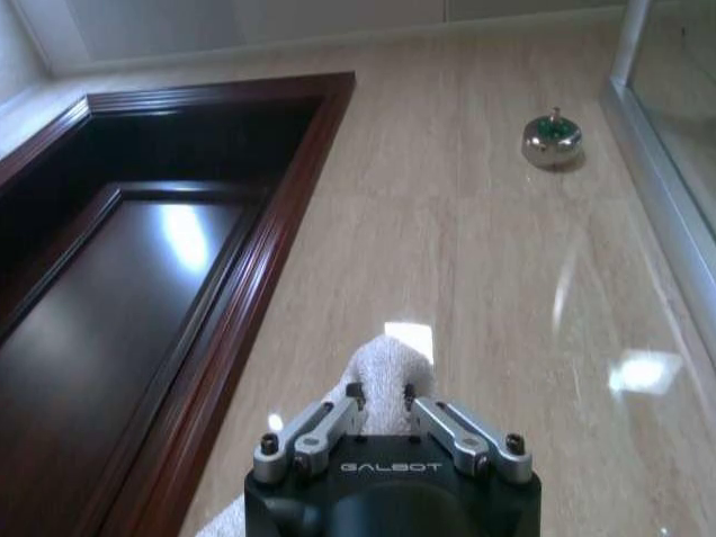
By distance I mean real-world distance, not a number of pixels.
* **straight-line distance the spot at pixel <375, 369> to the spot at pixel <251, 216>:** 63.3 cm
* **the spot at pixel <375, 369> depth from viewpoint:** 19.9 cm
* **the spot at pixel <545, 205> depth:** 50.1 cm
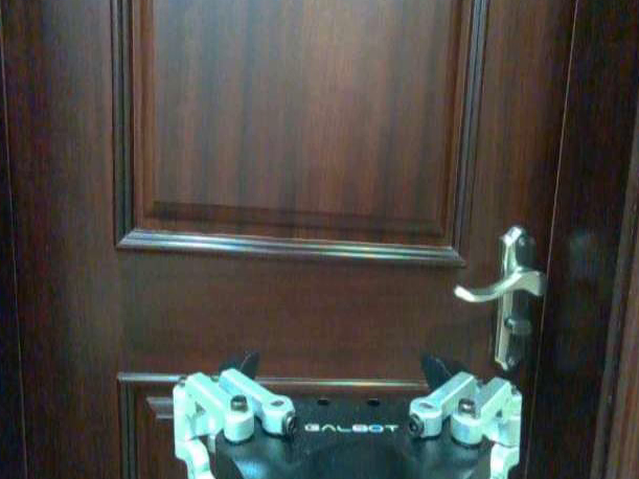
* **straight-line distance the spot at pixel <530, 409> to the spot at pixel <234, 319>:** 40.1 cm
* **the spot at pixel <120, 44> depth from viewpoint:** 36.1 cm
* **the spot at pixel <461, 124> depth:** 40.5 cm
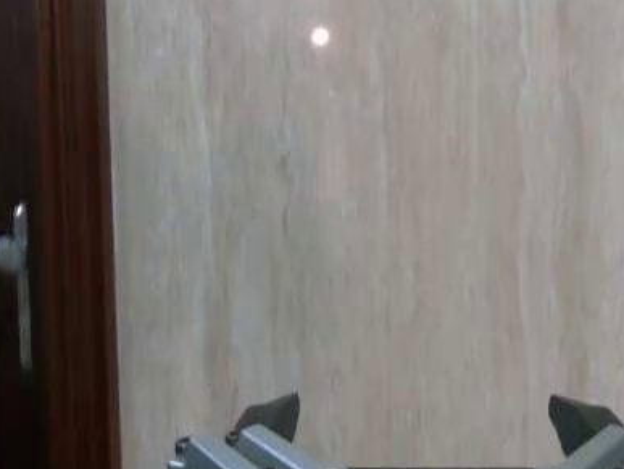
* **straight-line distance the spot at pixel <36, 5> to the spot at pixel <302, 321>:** 28.6 cm
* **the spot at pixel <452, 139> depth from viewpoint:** 42.4 cm
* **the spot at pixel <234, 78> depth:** 44.4 cm
